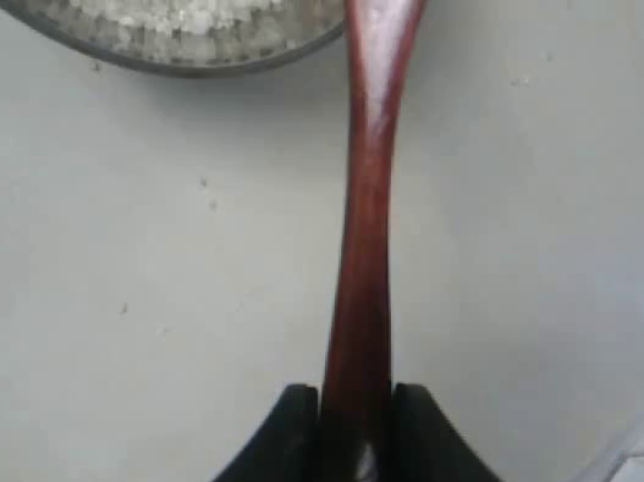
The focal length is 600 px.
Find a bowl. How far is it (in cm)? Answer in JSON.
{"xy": [279, 35], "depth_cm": 17.8}
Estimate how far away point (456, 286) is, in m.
0.329
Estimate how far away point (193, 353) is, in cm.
27.5
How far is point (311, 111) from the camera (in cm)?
24.8
